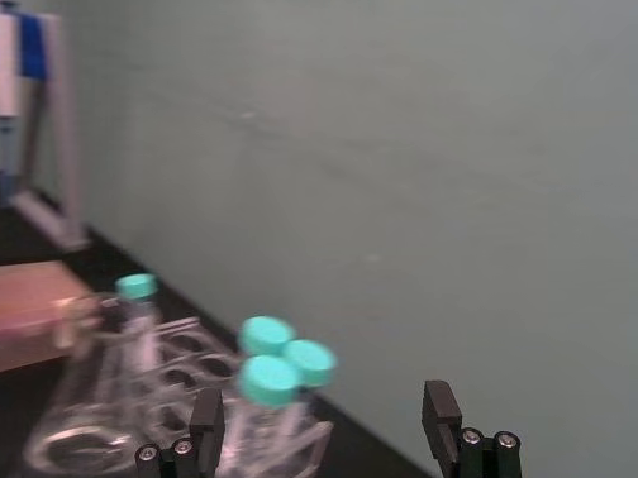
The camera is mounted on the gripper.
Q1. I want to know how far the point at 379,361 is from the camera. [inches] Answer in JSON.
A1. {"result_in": 29.4}

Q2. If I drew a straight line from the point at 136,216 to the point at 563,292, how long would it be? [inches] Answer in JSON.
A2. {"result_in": 30.4}

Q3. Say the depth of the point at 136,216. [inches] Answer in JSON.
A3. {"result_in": 38.9}

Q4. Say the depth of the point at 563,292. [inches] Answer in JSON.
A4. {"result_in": 23.7}

